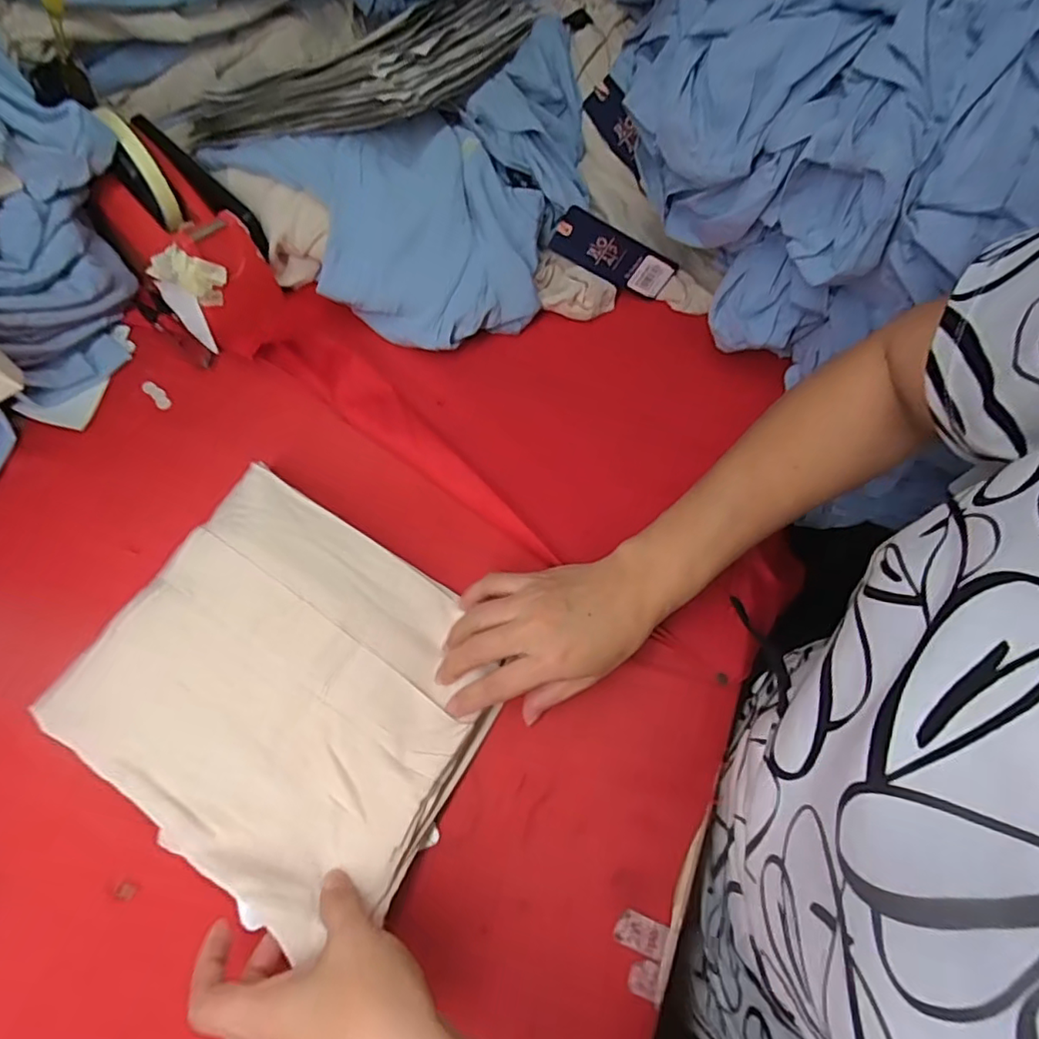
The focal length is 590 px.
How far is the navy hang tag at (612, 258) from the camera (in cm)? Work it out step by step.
Endpoints: (556, 223), (665, 286)
Actual size: about 11.5 cm
Apparent size = sqrt((665 - 556)^2 + (286 - 223)^2) = 126 px
Depth = focal length * actual size / apparent size = 590 * 11.5 / 126 = 53.8 cm
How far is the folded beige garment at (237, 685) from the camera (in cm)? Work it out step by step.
Endpoints: (151, 580), (433, 837)
Actual size: about 24.6 cm
Apparent size = sqrt((433 - 151)^2 + (837 - 580)^2) = 382 px
Depth = focal length * actual size / apparent size = 590 * 24.6 / 382 = 38.0 cm
